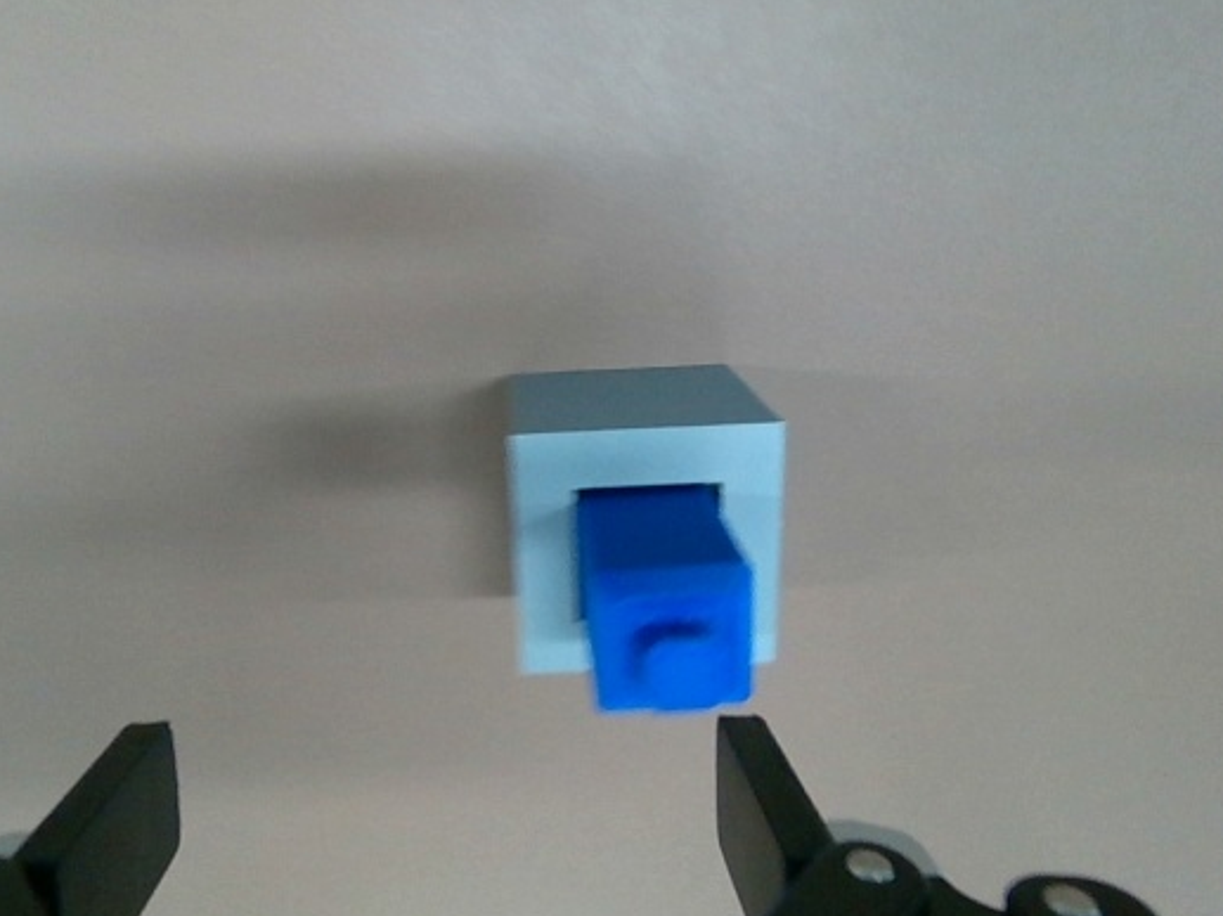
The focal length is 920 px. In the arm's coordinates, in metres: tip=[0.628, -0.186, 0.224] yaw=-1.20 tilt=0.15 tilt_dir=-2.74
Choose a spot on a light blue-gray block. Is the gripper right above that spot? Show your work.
Light blue-gray block: pixel (661, 422)
Spot straight below the gripper: (486, 377)
Gap right in the image: about 0.060 m
Gap up in the image: about 0.002 m
Image right, in the arm's axes = (cos(yaw), sin(yaw)) = (cos(-1.20), sin(-1.20)) = (0.362, -0.932)
Image up, in the arm's axes = (-sin(yaw), cos(yaw)) = (0.932, 0.362)
Move = gap right * image right + gap up * image up = 0.060 * (0.362, -0.932) + 0.002 * (0.932, 0.362) = (0.024, -0.055) m
Target = tip + move = (0.628, -0.186) + (0.024, -0.055) = (0.652, -0.241) m
Length of the move = sqrt(0.024^2 + (-0.055)^2) = 0.060 m
Lined up (within 0.02 m)? 0.060 >= 0.02, so no
